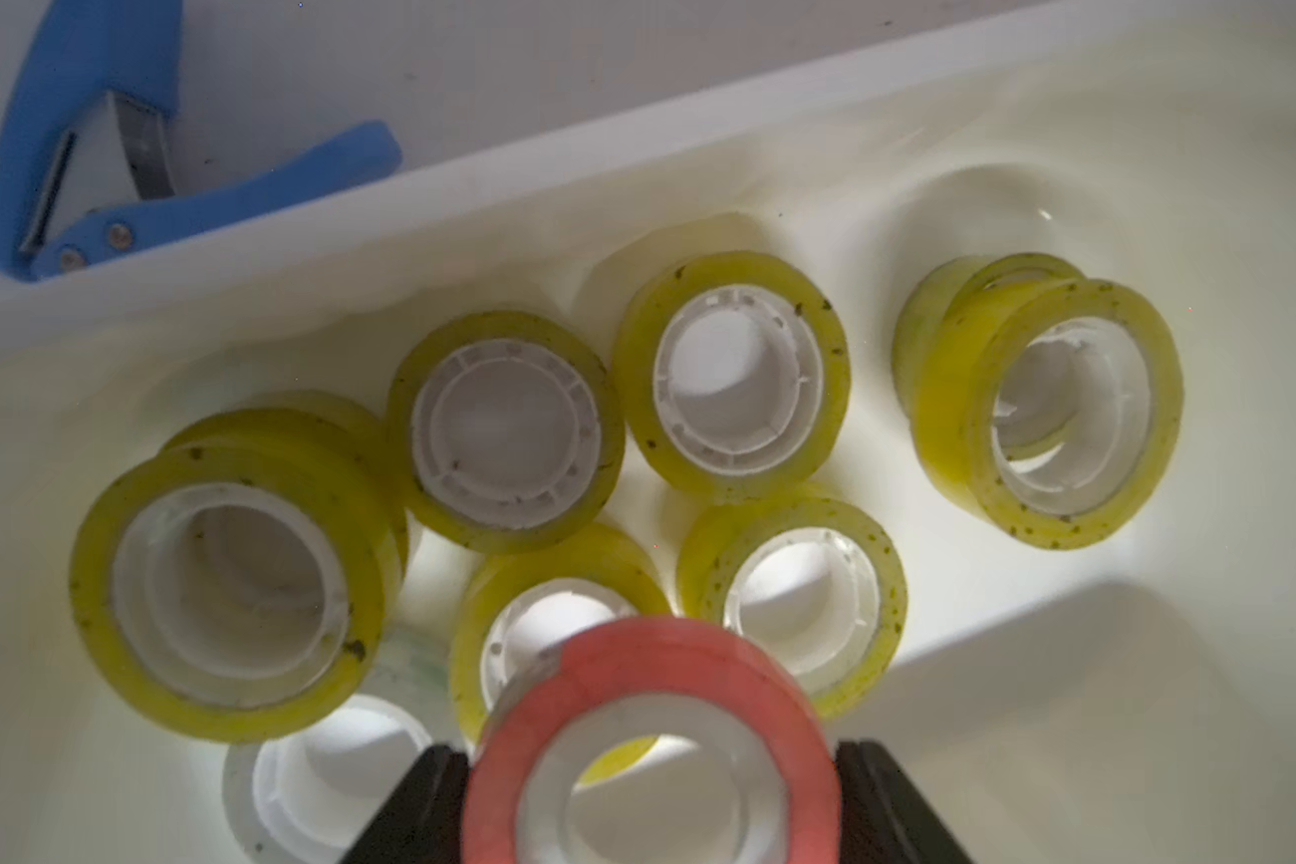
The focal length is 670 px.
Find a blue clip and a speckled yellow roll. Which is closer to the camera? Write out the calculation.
Blue clip: at (105, 51), depth ≈ 10.9 cm
Speckled yellow roll: at (836, 654), depth ≈ 14.8 cm
Depths: 10.9 < 14.8
Closer: blue clip
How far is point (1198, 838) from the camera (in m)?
0.142
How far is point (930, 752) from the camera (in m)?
0.171
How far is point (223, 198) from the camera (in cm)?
11.4
